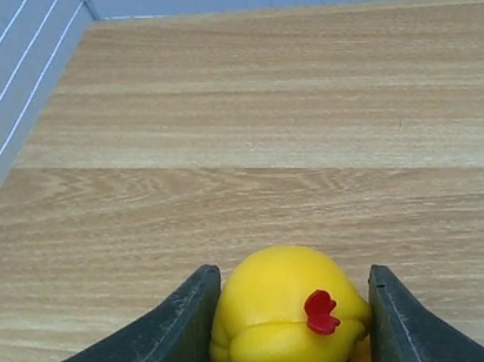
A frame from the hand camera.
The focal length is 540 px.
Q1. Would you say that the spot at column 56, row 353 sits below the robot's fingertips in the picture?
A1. Yes

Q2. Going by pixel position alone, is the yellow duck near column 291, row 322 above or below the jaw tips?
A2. Below

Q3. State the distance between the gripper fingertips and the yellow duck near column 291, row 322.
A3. Around 1.2 in

